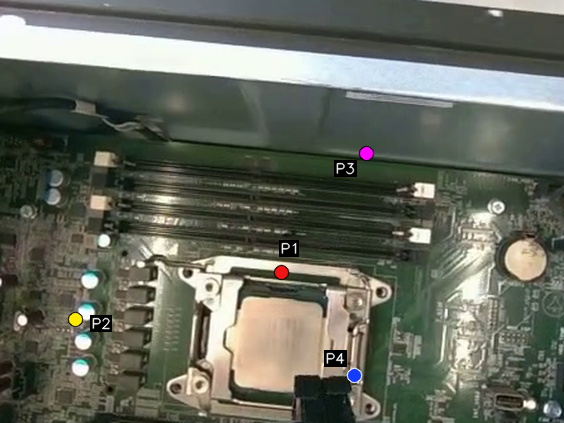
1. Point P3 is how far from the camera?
22.5 cm
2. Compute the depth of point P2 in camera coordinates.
24.5 cm
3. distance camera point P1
24.1 cm
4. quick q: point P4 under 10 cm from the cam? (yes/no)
no
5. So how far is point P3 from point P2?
16.0 cm
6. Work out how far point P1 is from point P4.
5.9 cm
